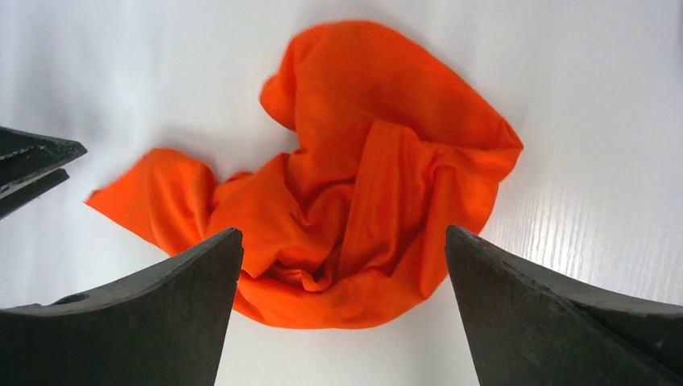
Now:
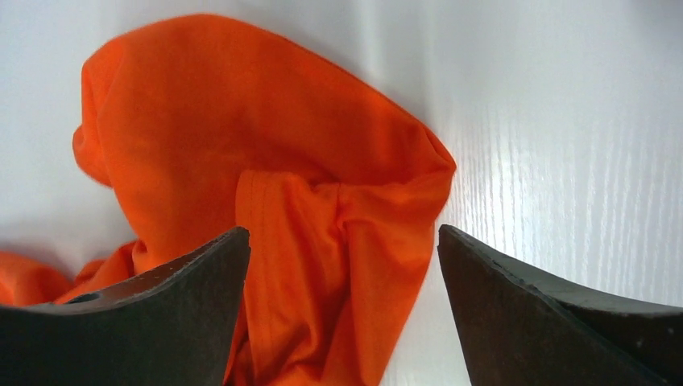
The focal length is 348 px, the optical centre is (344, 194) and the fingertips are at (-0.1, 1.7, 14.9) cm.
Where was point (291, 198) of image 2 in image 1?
[404, 143]
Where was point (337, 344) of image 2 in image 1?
[407, 259]
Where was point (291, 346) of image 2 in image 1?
[370, 256]
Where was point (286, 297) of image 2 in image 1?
[377, 218]
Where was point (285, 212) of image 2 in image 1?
[397, 151]
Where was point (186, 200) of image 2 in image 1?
[335, 131]
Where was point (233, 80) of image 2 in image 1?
[381, 66]
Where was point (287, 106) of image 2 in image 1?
[411, 89]
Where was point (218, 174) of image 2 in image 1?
[357, 119]
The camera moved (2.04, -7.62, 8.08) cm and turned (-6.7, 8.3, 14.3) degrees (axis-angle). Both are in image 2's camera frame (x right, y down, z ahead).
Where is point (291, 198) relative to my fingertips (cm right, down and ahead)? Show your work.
Match in image 1: (404, 143)
Lens distortion: small
Corrected for the turn = (404, 143) rotated by (6.7, -8.3, -14.3) degrees = (335, 94)
Disparity in y = 94 − 198 = -104 px
Pixels from centre = 94 − 194 = -100 px
Depth = (focal length × move down − pixels from centre × move ahead) ÷ disparity = (348 × (-7.62) − (-100) × 8.08) ÷ (-104) = (-2651.76 − (-808)) ÷ (-104) = -1843.76 ÷ (-104) = 17.7 cm
Right of the camera = (x − centre x) × depth ÷ focal length = (291 − 344) × 17.7 ÷ 348 = -2.7 cm
Down from the camera = (y − centre y) × depth ÷ focal length = (198 − 194) × 17.7 ÷ 348 = 0.2 cm
Offset = (right, down, depth) − fingertips = (-2.7, 0.2, 17.7) − (-0.1, 1.7, 14.9) = (-2.6, -1.5, 2.8) cm
Would the fingertips close on that exact spot? no
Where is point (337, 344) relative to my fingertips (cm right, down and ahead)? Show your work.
Match in image 1: (407, 259)
Lens distortion: small
Corrected for the turn = (407, 259) rotated by (6.7, -8.3, -14.3) degrees = (365, 206)
Disparity in y = 206 − 344 = -138 px
Pixels from centre = 206 − 194 = 12 px
Depth = (focal length × move down − pixels from centre × move ahead) ÷ disparity = (348 × (-7.62) − 12 × 8.08) ÷ (-138) = (-2651.76 − 96.96) ÷ (-138) = -2748.72 ÷ (-138) = 19.9 cm
Right of the camera = (x − centre x) × depth ÷ focal length = (337 − 344) × 19.9 ÷ 348 = -0.4 cm
Down from the camera = (y − centre y) × depth ÷ focal length = (344 − 194) × 19.9 ÷ 348 = 8.6 cm
Offset = (right, down, depth) − fingertips = (-0.4, 8.6, 19.9) − (-0.1, 1.7, 14.9) = (-0.3, 6.9, 5.0) cm
Would the fingertips close on that exact spot? no
